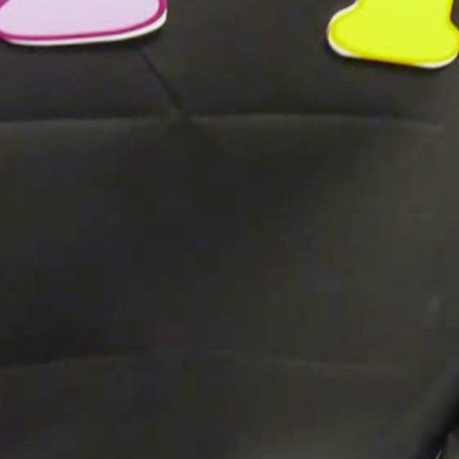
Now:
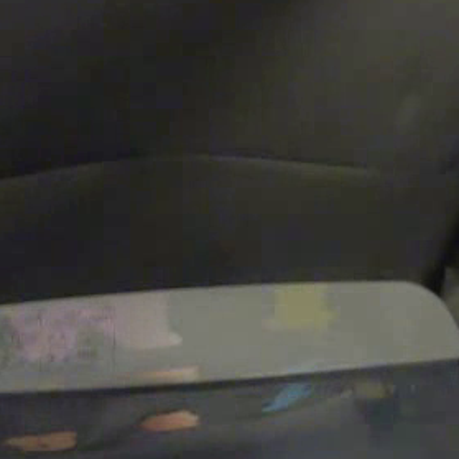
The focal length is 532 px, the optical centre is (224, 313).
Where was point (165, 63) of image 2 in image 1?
[176, 265]
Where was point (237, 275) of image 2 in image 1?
[239, 454]
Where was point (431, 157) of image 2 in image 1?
[447, 341]
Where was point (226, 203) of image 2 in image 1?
[232, 395]
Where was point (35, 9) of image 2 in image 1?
[29, 198]
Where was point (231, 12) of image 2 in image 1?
[253, 209]
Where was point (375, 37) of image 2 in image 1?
[407, 230]
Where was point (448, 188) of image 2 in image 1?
out of view
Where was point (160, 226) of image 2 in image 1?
[163, 415]
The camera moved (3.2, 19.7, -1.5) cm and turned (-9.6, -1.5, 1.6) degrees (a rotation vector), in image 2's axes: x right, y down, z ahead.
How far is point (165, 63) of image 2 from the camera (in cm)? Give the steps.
Same point in image 1: (176, 265)
Lens distortion: too large to triangulate
Depth ≈ 58.4 cm
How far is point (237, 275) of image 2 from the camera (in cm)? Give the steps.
Same point in image 1: (239, 454)
Lens distortion: too large to triangulate
Depth ≈ 91.0 cm
